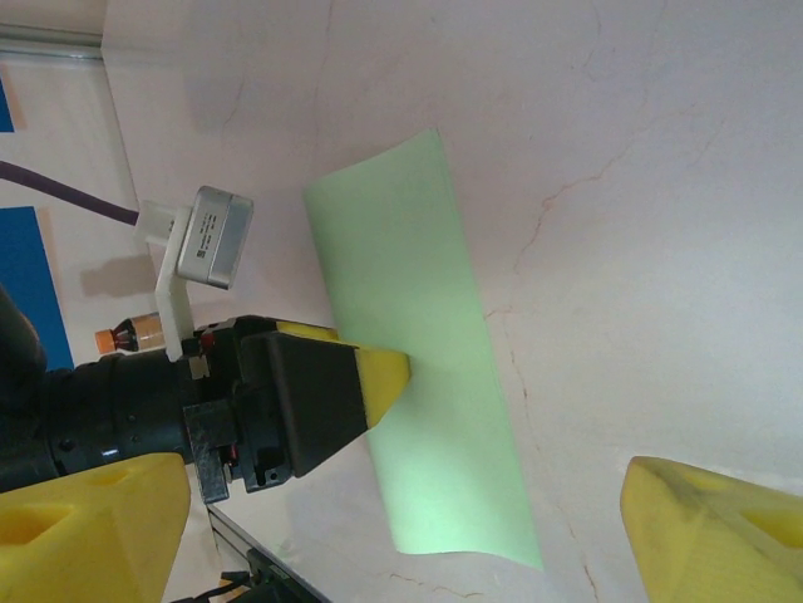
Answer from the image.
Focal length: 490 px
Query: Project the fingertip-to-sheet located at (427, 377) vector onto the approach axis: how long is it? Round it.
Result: 14 cm
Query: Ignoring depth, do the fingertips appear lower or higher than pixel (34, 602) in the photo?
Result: higher
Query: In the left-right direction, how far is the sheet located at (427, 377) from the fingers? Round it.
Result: right by 1 cm
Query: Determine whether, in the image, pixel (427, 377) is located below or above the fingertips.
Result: above
